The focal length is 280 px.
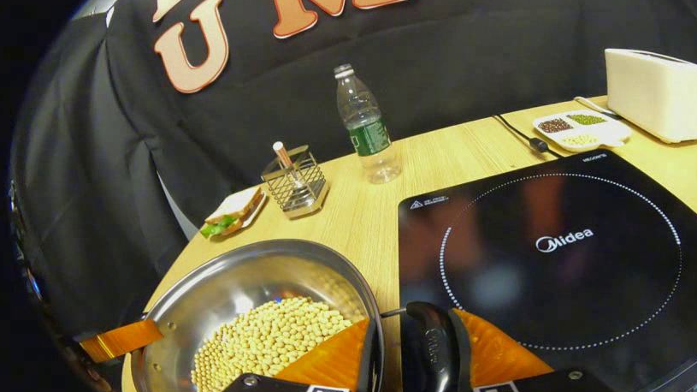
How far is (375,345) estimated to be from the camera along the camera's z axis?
4.31 inches

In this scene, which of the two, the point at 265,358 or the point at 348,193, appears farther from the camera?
the point at 348,193

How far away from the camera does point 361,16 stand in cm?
50.2

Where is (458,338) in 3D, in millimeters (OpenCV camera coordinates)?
(44, 70, 95)

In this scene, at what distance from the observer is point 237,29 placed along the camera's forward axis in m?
0.544

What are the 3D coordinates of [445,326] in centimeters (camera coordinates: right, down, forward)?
(4.1, 6.8, 10.5)

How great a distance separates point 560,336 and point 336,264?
16.6 centimetres

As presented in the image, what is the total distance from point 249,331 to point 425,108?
0.625 metres

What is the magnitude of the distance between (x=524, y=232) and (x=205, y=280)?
32.5 centimetres

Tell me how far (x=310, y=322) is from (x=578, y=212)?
0.262 metres

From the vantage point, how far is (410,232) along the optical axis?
252mm

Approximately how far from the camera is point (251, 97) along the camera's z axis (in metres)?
0.655

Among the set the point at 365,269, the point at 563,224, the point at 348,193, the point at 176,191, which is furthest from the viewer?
the point at 176,191

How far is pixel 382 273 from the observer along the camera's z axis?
283 mm

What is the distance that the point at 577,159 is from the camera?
224 mm

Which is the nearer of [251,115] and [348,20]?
[348,20]

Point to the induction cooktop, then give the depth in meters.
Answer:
[578,258], 0.135 meters

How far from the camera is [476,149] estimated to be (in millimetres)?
447
